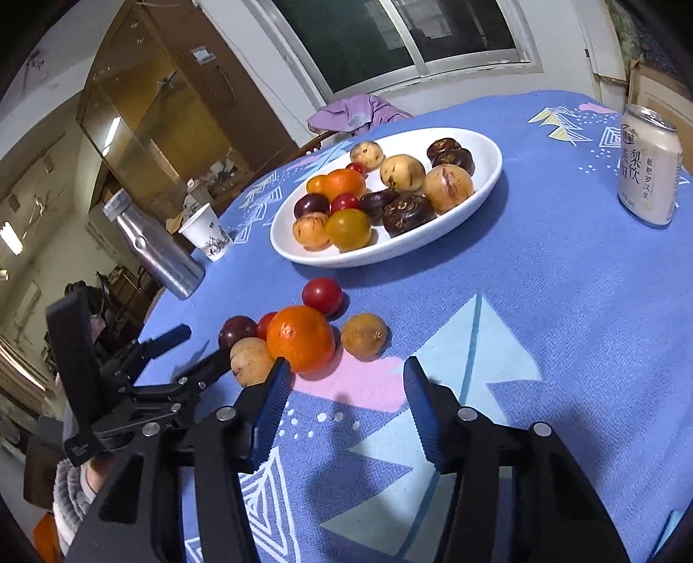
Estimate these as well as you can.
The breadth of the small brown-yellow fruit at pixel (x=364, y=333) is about 3 cm.
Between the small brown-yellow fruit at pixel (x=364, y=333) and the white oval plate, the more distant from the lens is the white oval plate.
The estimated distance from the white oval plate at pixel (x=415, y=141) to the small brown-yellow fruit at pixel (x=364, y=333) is 28 cm.
